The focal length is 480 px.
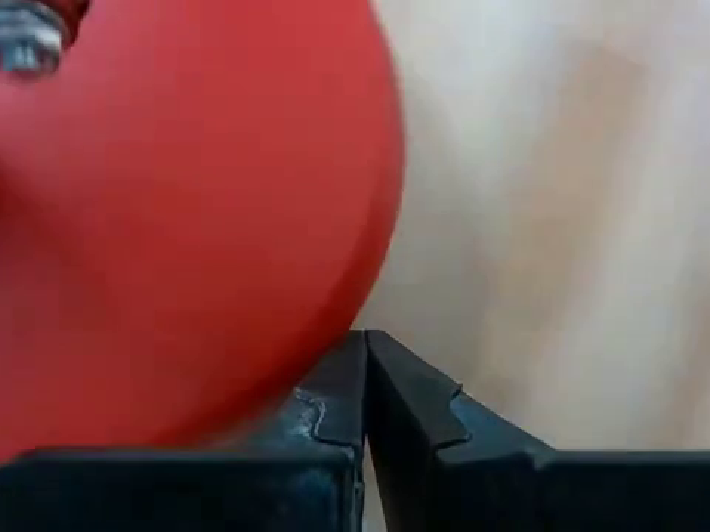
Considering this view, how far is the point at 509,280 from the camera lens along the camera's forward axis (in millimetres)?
129

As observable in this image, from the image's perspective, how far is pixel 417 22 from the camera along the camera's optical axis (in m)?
0.136

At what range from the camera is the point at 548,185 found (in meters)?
0.134

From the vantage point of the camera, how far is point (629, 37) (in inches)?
5.66

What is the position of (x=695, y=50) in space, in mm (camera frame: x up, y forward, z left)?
(63, 146, -99)

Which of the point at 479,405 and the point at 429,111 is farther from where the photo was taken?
the point at 429,111

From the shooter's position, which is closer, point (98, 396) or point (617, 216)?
point (98, 396)

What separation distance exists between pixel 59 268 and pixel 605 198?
0.135 m

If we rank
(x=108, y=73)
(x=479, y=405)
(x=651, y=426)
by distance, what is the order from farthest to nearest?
(x=651, y=426)
(x=108, y=73)
(x=479, y=405)

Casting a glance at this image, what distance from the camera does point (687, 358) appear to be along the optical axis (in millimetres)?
132

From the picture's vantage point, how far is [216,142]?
9.3 centimetres

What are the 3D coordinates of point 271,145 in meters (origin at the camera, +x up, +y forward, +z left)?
(0.024, 0.094, 0.017)

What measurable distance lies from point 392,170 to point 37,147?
70 millimetres

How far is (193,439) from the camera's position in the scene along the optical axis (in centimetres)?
8.6

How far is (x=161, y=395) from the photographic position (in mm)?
84

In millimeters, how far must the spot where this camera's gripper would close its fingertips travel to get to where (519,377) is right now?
44

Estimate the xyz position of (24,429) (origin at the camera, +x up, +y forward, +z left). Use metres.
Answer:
(-0.029, 0.080, 0.059)

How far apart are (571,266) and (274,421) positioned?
99mm

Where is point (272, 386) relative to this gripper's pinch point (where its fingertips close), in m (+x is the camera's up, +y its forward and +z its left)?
(-0.003, -0.019, 0.018)

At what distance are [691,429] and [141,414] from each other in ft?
0.444

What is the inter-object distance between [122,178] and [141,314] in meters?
0.027

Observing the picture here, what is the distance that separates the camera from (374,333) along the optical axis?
103 millimetres

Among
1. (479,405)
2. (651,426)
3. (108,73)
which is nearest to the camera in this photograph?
(479,405)

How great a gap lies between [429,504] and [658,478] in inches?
1.27

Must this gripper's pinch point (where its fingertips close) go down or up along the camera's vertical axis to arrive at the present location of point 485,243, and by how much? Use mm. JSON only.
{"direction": "up", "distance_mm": 26}

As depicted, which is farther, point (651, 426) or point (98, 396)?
point (651, 426)

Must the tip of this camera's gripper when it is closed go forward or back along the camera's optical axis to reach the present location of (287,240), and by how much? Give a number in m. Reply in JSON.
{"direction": "back", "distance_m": 0.018}
